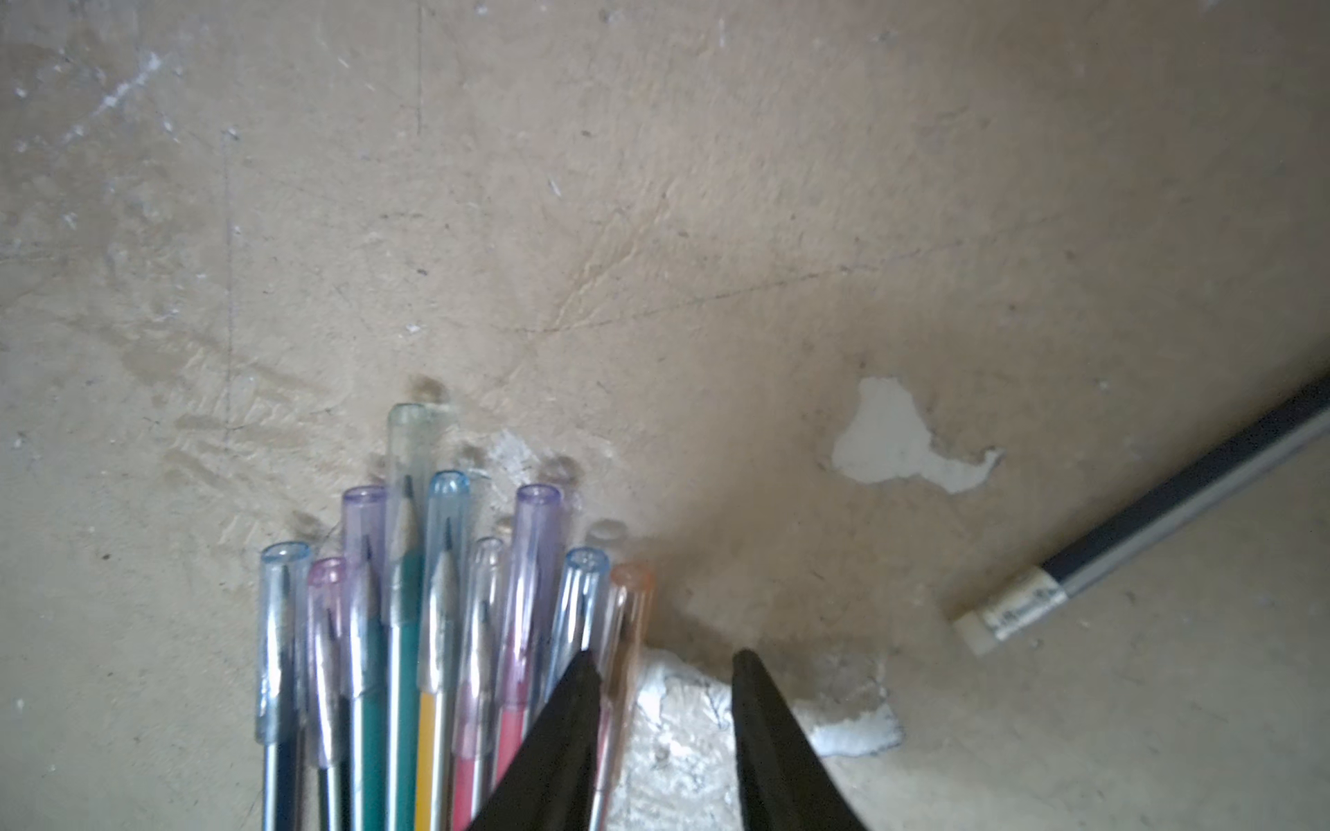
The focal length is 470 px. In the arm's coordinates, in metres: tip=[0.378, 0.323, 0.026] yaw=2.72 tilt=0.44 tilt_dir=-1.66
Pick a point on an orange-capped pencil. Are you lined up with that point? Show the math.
Orange-capped pencil: pixel (628, 598)
Spot straight below the gripper: (673, 648)
Gap right in the picture ≈ -0.010 m
Gap up in the picture ≈ 0.011 m
Picture right, in the arm's axes = (cos(yaw), sin(yaw)) = (cos(2.72), sin(2.72)) = (-0.912, 0.409)
Picture up, in the arm's axes = (-sin(yaw), cos(yaw)) = (-0.409, -0.912)
Move = gap right * picture right + gap up * picture up = -0.010 * (-0.912, 0.409) + 0.011 * (-0.409, -0.912) = (0.005, -0.014) m
Goal = tip + move = (0.378, 0.323) + (0.005, -0.014) = (0.383, 0.309) m
Length of the move = sqrt(0.005^2 + (-0.014)^2) = 0.015 m
Lined up (within 0.02 m)? 0.015 < 0.02, so yes
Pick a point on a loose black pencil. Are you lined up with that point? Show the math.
Loose black pencil: pixel (1180, 496)
Spot straight below the gripper: (673, 648)
Gap right in the picture ≈ 0.095 m
Gap up in the picture ≈ 0.038 m
Picture right, in the arm's axes = (cos(yaw), sin(yaw)) = (cos(2.72), sin(2.72)) = (-0.912, 0.409)
Picture up, in the arm's axes = (-sin(yaw), cos(yaw)) = (-0.409, -0.912)
Move = gap right * picture right + gap up * picture up = 0.095 * (-0.912, 0.409) + 0.038 * (-0.409, -0.912) = (-0.102, 0.004) m
Goal = tip + move = (0.378, 0.323) + (-0.102, 0.004) = (0.276, 0.327) m
Length of the move = sqrt((-0.102)^2 + 0.004^2) = 0.102 m
Lined up (within 0.02 m)? 0.102 >= 0.02, so no
